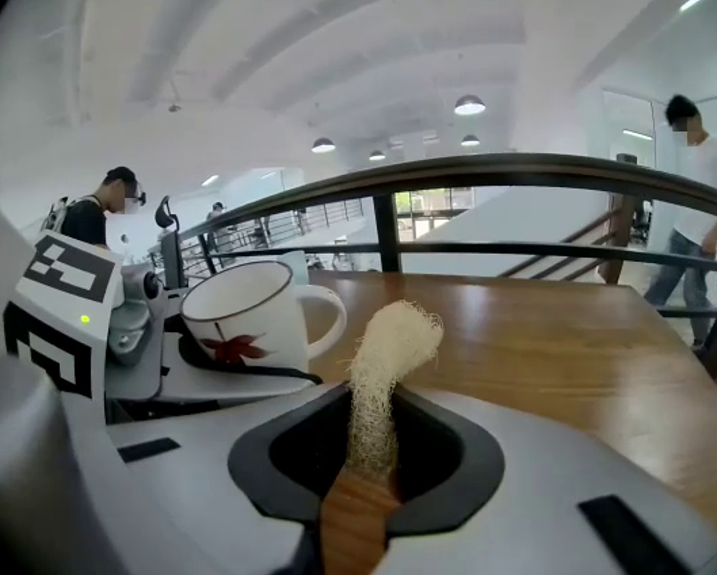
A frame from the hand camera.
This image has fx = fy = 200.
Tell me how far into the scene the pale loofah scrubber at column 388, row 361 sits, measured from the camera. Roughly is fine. about 10 cm
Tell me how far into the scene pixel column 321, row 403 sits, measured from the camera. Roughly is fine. about 8 cm
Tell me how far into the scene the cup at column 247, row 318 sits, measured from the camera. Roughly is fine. about 10 cm
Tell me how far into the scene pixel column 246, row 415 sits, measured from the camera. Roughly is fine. about 7 cm
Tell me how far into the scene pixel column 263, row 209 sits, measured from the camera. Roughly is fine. about 79 cm
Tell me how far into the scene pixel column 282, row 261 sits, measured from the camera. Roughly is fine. about 55 cm
